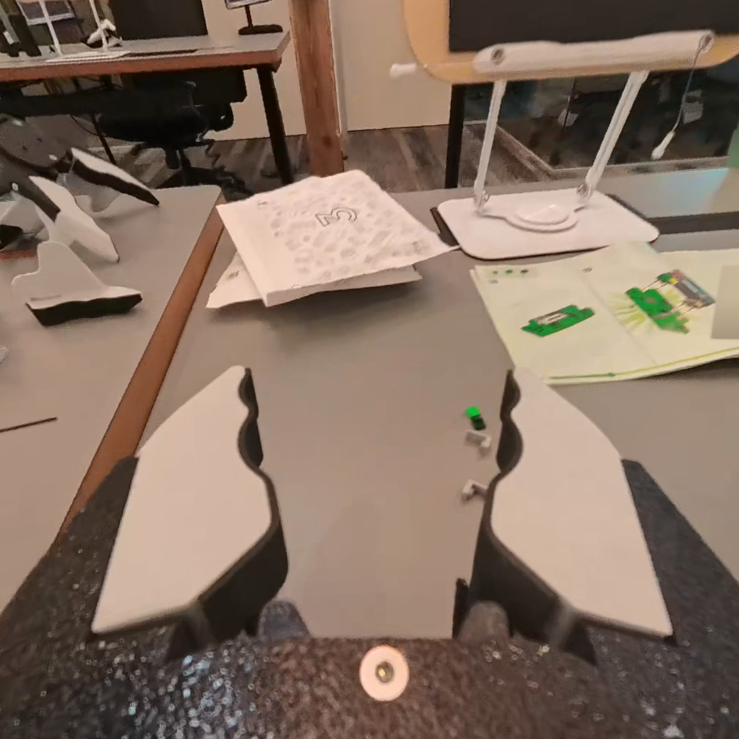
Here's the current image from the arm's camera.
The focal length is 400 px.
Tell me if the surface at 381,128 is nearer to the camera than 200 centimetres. no
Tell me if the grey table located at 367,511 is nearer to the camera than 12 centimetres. no
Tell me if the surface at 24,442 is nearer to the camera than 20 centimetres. no
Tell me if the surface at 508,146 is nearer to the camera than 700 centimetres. yes
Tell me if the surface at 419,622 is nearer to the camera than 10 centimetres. no
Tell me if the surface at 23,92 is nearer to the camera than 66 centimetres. no
